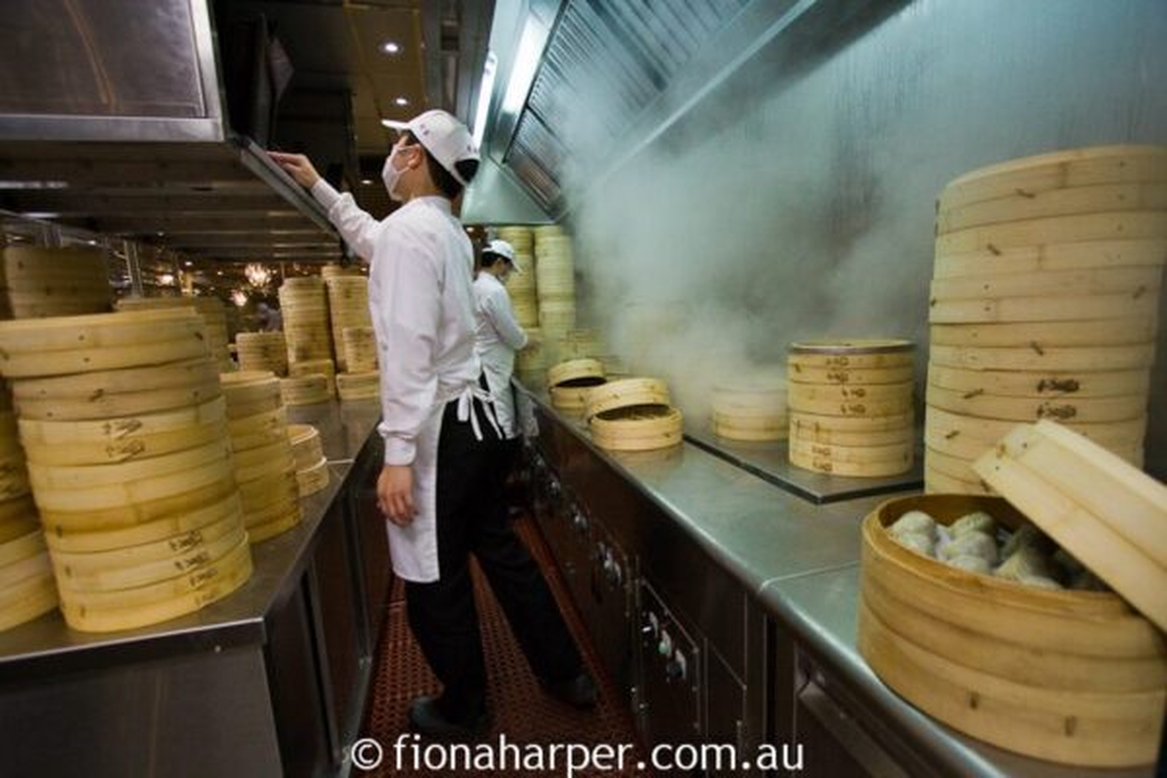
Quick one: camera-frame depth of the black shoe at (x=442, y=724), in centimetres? 190.0 centimetres
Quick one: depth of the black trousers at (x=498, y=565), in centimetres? 196.4 centimetres
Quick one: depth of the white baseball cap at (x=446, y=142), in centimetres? 168.4 centimetres
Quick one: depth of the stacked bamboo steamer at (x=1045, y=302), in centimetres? 104.8 centimetres
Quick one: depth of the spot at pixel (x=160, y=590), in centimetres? 110.0 centimetres
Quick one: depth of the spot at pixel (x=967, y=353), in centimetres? 114.2 centimetres
